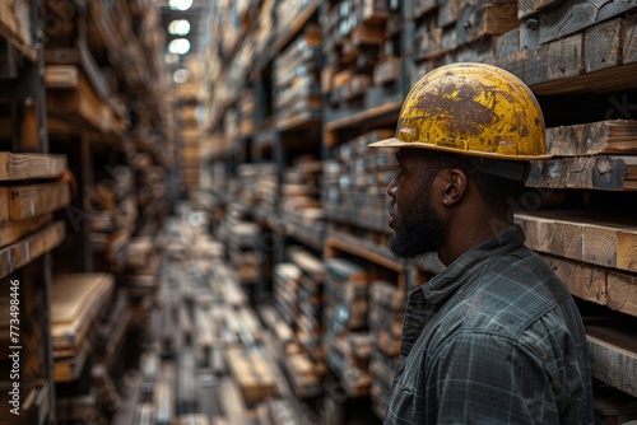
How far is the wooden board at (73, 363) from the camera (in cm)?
364.5
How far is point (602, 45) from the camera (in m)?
1.88
